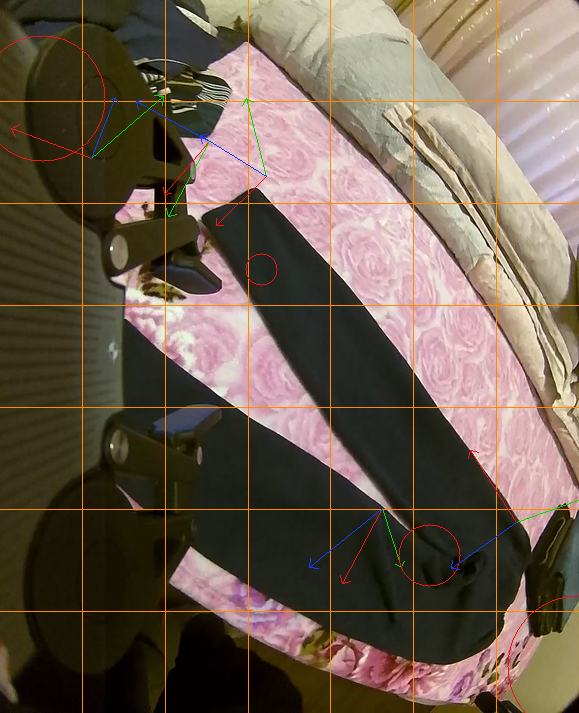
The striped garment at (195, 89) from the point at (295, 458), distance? About 0.569m, straight-line.
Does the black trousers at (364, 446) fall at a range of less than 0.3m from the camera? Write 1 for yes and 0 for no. 0
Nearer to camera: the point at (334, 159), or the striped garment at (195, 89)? the striped garment at (195, 89)
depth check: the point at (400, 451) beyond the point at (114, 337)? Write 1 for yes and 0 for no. 1
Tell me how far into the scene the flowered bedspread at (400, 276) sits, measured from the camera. Roughly 0.533m.
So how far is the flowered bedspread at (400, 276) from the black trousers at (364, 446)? 0.293m or so.
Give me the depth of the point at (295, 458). 0.358m, roughly.
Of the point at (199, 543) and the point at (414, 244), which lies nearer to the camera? The point at (199, 543) sits closer.
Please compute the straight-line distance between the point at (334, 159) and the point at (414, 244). That's roughly 0.223m.
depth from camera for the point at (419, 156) 0.543m or so.
